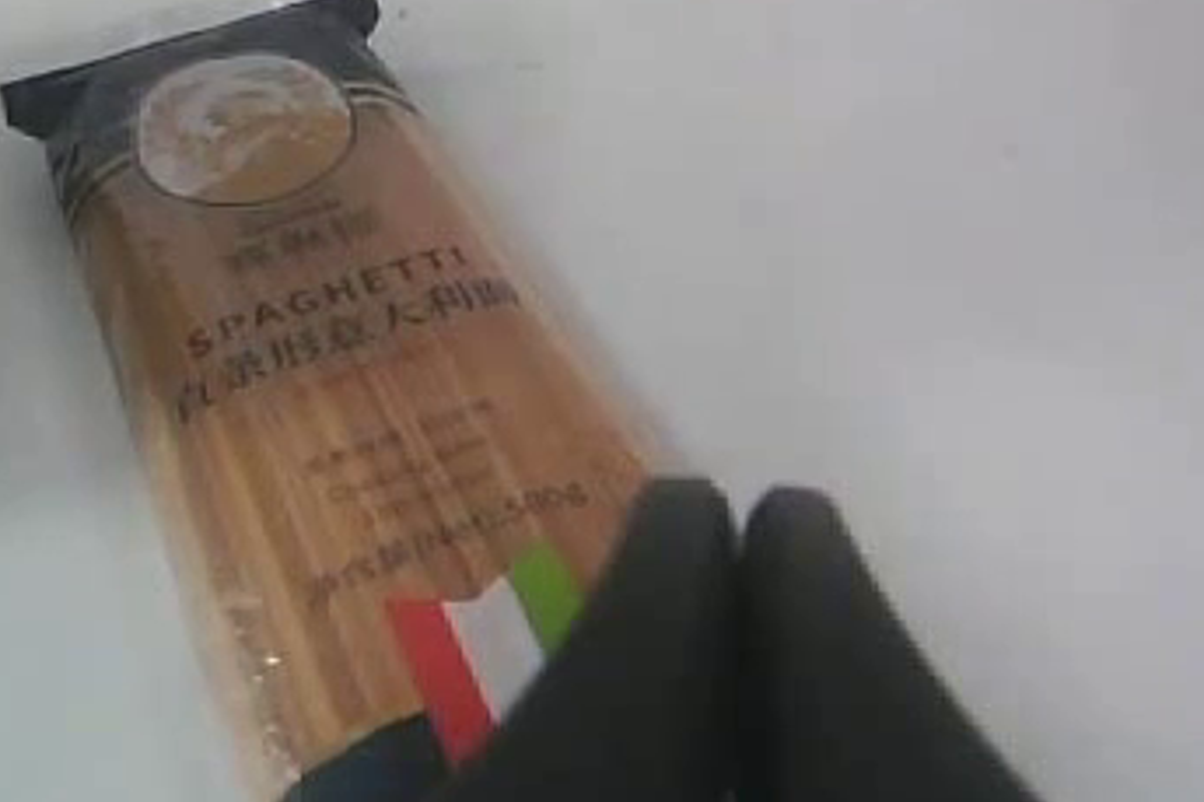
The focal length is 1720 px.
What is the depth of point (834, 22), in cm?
49.9
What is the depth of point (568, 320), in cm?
39.9
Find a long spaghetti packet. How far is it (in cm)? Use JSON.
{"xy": [393, 471], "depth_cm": 32.3}
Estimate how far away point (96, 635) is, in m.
0.332
